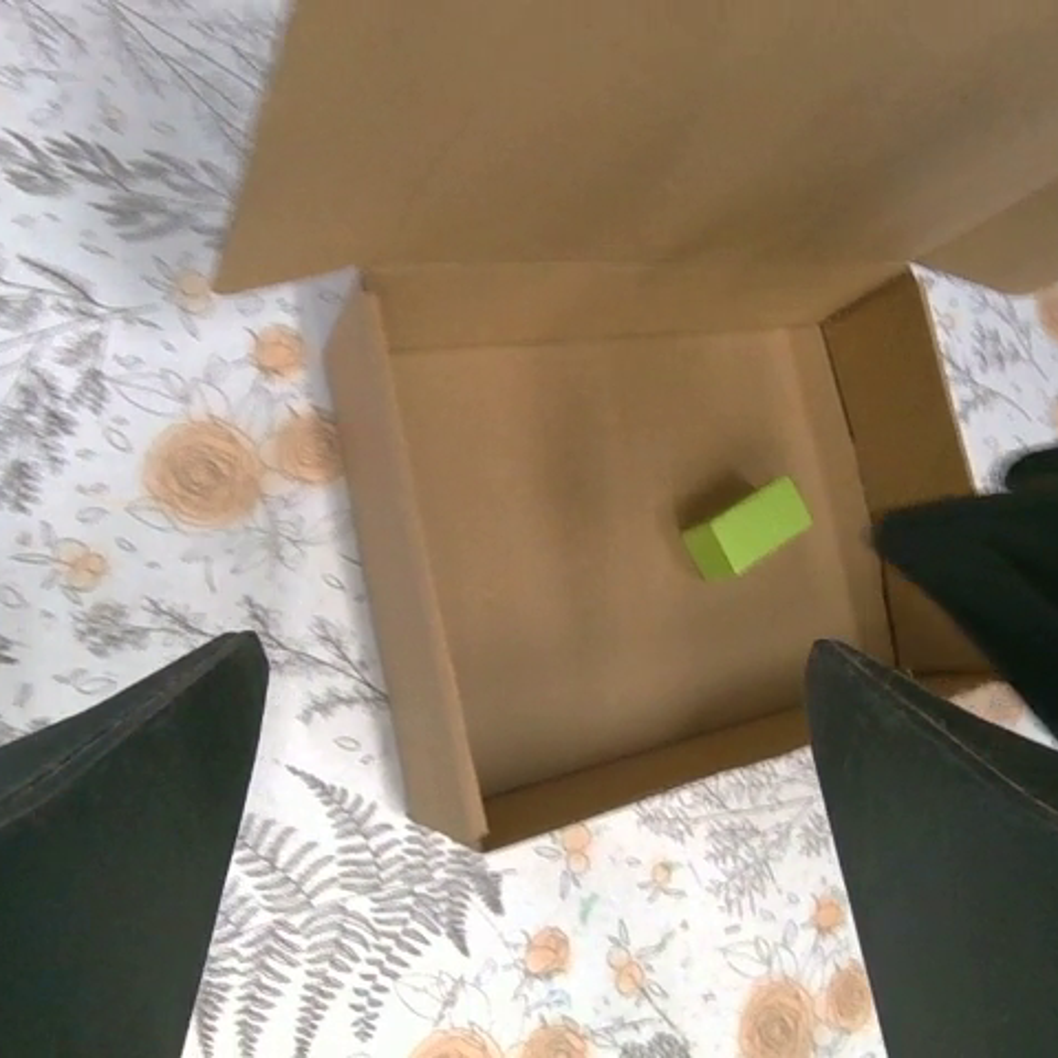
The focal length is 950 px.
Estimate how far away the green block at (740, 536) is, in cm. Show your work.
Actual size ~ 5.6 cm
Opposite edges: (694, 562), (804, 501)
Apparent size = sqrt((804 - 694)**2 + (562 - 501)**2) = 126 px
Depth = focal length * actual size / apparent size = 950 * 5.6 / 126 = 42.2 cm
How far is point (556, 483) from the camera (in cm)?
39.8
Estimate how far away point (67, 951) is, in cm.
8.8
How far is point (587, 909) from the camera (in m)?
0.374
